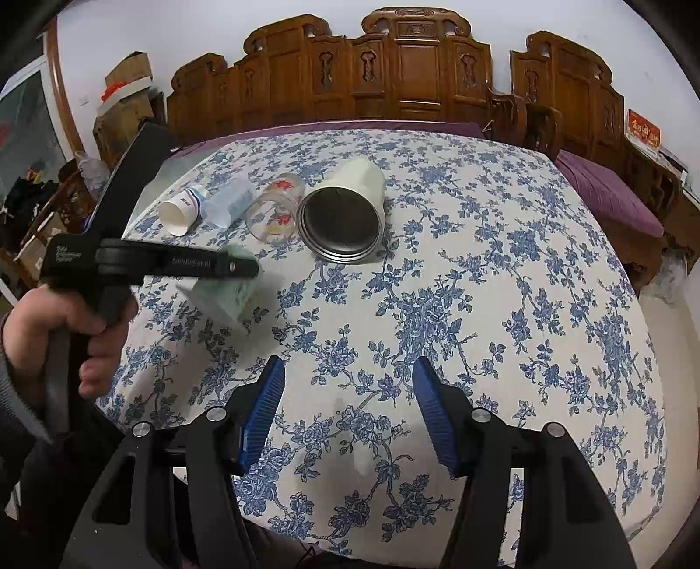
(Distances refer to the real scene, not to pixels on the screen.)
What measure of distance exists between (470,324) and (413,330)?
0.06 m

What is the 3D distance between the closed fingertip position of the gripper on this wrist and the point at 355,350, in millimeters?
99

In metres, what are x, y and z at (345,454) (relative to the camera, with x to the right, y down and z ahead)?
(-0.002, 0.115, 0.172)

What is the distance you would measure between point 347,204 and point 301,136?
1.738 ft

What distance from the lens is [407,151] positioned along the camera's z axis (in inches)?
19.95

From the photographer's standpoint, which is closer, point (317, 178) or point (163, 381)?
point (163, 381)

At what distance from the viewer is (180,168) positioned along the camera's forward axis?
0.70 m

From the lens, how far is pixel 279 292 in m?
0.28

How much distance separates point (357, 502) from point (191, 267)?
189mm

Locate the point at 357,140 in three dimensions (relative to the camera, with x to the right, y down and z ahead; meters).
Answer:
(0.022, -0.378, 0.581)

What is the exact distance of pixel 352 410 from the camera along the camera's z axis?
194 millimetres

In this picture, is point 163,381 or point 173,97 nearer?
point 163,381

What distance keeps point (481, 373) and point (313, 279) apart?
0.19m

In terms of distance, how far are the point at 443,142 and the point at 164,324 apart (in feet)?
2.16

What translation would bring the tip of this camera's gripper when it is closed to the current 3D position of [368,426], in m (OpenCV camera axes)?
(0.014, 0.061, 0.055)

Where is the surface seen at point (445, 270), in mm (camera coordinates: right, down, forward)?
(104, -26, 276)

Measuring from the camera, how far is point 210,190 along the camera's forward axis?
0.50m

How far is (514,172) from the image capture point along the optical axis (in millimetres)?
430

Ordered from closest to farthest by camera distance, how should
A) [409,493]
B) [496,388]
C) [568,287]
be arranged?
[409,493] → [496,388] → [568,287]

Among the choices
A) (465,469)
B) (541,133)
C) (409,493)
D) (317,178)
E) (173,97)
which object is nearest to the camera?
(465,469)

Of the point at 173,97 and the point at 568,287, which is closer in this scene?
the point at 568,287

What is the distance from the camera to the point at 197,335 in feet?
0.83

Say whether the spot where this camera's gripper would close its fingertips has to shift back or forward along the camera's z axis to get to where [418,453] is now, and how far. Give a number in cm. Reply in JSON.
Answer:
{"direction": "forward", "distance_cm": 3.6}

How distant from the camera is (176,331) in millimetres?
259

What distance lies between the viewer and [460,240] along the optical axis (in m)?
0.31

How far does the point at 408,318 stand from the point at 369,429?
106 mm

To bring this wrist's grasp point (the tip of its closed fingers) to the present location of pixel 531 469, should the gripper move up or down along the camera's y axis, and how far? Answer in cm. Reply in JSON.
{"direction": "down", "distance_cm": 1.7}
